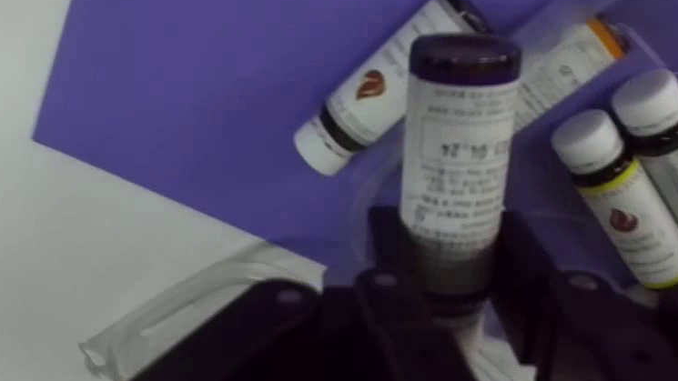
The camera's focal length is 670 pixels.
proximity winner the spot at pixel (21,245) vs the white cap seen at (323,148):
the white cap seen at (323,148)
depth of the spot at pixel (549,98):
221 millimetres
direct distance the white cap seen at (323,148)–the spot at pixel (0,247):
163 millimetres
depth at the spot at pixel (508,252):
149 millimetres
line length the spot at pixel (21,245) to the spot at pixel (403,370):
255 millimetres
